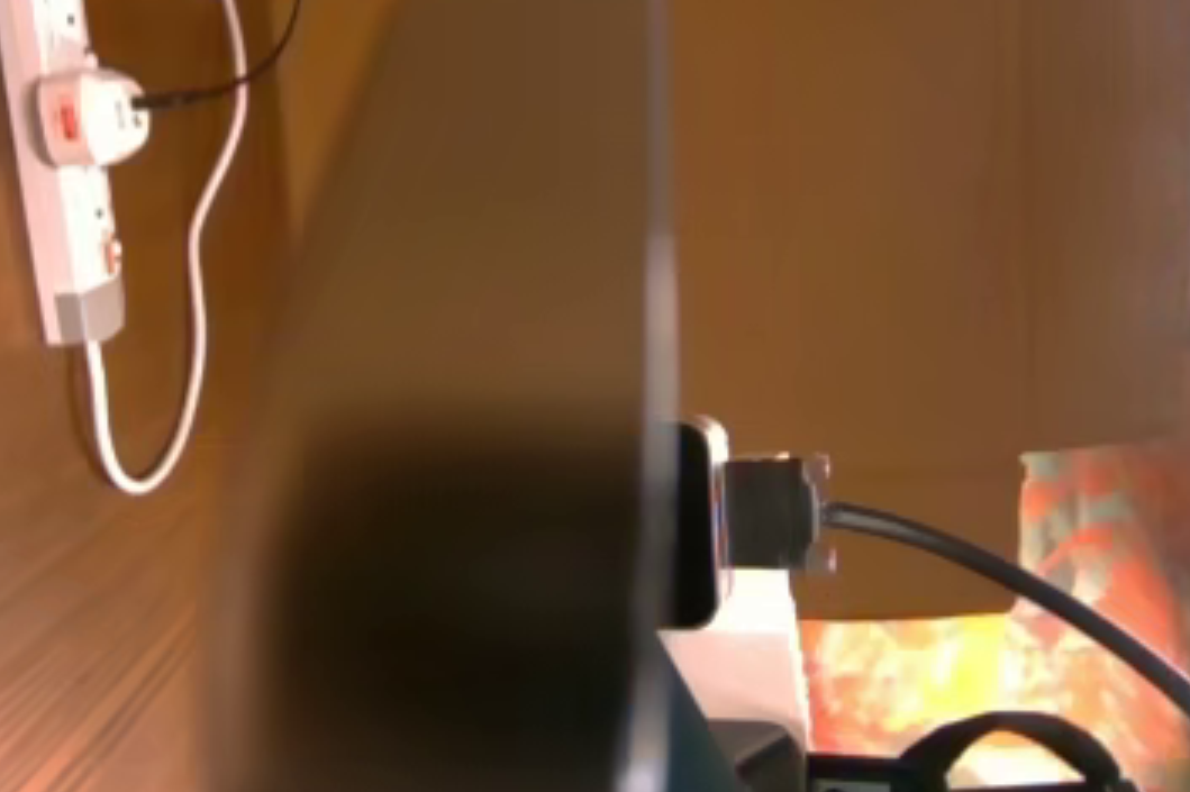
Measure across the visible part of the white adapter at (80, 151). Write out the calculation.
Real span ≈ 6.7 cm
Endpoints: (15, 161), (142, 142)
Span in the image = sqrt((142 - 15)^2 + (161 - 142)^2) = 128 px
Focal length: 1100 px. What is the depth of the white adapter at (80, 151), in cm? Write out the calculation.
Distance = focal length * real span / span in the image = 1100 * 6.7 / 128 = 57.6 cm
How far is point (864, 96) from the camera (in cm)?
91.8
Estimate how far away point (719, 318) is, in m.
0.96
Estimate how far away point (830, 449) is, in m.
0.98
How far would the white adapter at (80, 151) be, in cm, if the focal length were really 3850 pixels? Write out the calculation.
Distance = focal length * real span / span in the image = 3850 * 6.7 / 128 = 201.5 cm
